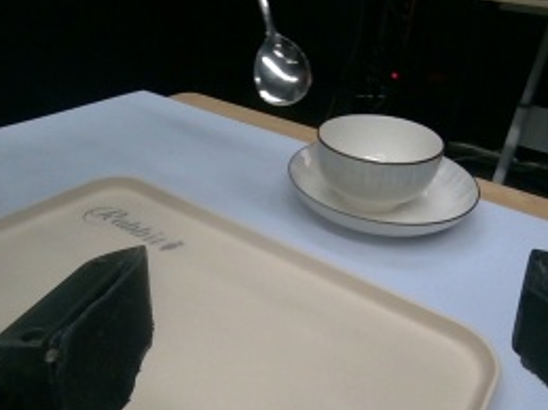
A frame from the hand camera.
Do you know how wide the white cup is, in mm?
102 mm.

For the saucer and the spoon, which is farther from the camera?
The saucer.

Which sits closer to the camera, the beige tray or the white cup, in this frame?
The beige tray.

